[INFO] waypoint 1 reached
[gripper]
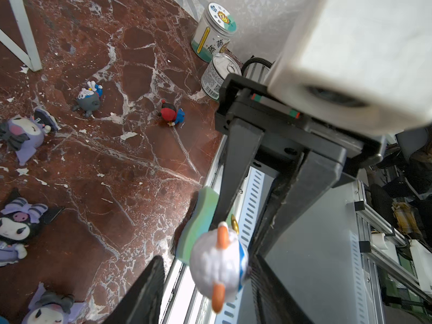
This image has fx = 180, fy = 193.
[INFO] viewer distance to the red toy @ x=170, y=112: 32.6 cm
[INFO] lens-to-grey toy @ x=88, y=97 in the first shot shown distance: 25.2 cm
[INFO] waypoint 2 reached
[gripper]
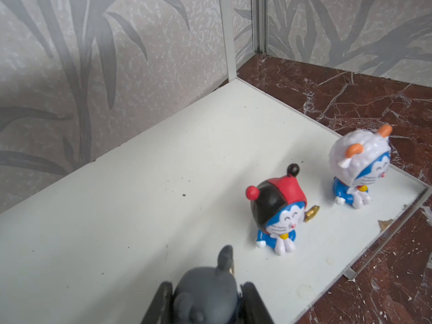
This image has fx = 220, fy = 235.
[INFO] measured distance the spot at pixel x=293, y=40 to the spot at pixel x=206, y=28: 26.0 cm
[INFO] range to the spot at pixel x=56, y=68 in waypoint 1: 26.9 cm
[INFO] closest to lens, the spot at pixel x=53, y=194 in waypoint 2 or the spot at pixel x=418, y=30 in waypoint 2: the spot at pixel x=53, y=194 in waypoint 2
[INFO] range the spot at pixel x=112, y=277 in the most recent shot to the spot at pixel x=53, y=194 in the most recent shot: 10.9 cm
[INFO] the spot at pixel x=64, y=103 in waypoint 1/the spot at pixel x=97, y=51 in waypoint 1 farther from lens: the spot at pixel x=97, y=51 in waypoint 1
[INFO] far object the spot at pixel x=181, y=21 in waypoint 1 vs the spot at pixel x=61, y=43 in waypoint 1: the spot at pixel x=181, y=21 in waypoint 1
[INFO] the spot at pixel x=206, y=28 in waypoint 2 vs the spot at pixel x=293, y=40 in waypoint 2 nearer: the spot at pixel x=206, y=28 in waypoint 2
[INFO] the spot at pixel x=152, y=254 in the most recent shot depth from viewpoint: 15.0 cm
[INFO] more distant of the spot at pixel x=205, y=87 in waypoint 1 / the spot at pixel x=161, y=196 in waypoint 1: the spot at pixel x=205, y=87 in waypoint 1
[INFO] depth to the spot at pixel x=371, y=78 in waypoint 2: 49.3 cm
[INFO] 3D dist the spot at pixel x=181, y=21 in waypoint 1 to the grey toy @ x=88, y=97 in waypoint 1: 35.0 cm
